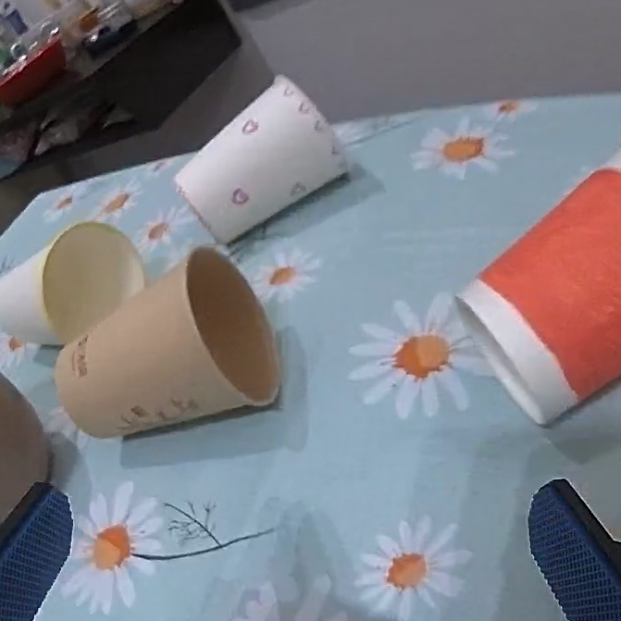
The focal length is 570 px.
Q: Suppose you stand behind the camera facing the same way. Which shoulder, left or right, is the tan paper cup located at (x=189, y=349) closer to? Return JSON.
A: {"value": "left"}
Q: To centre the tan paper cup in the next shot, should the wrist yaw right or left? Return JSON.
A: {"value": "left"}
